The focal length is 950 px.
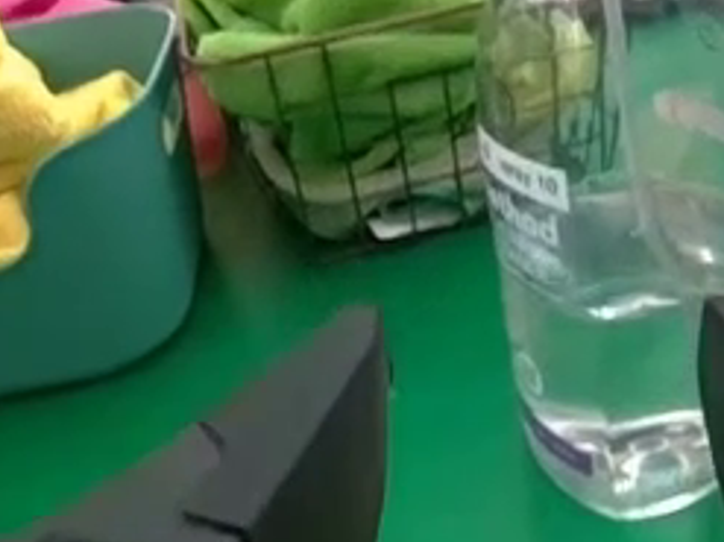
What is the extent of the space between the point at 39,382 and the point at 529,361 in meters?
0.23

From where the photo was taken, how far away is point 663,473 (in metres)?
0.30

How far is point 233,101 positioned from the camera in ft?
1.36

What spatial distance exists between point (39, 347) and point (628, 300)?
0.27 m

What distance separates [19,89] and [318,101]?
120mm

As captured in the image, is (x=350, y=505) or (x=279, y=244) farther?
(x=279, y=244)

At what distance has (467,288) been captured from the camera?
0.44 meters

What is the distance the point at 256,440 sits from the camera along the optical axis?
74 mm

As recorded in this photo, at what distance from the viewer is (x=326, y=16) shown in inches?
16.12

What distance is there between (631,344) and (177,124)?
26.3cm

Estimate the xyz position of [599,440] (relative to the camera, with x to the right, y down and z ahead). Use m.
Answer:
(0.075, 0.053, 0.300)

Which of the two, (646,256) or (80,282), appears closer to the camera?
(646,256)

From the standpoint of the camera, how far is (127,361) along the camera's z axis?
0.44m

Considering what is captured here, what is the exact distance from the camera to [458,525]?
0.33 m

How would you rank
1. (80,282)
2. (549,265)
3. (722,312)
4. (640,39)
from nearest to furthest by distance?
(722,312), (640,39), (549,265), (80,282)

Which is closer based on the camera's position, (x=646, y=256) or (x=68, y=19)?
(x=646, y=256)

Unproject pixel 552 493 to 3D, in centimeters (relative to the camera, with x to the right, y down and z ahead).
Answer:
(6.7, 7.7, 33.3)

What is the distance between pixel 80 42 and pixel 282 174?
0.470ft

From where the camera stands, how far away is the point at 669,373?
28.2cm

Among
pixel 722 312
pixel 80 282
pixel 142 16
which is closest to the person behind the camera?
pixel 722 312

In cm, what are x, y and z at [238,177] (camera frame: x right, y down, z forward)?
(-7.4, -5.8, 58.8)

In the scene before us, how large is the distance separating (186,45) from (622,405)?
0.861ft

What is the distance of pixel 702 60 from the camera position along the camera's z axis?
0.24 meters
